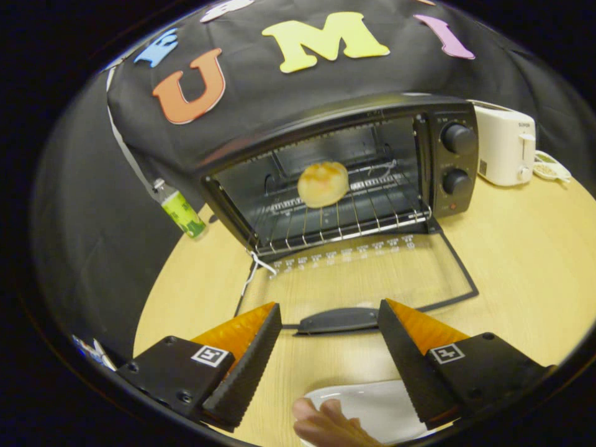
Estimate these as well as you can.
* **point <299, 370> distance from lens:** 16 centimetres
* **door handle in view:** yes
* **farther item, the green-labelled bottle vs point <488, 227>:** the green-labelled bottle
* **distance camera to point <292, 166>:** 43 centimetres
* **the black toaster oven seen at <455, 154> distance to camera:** 15 centimetres
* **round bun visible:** yes
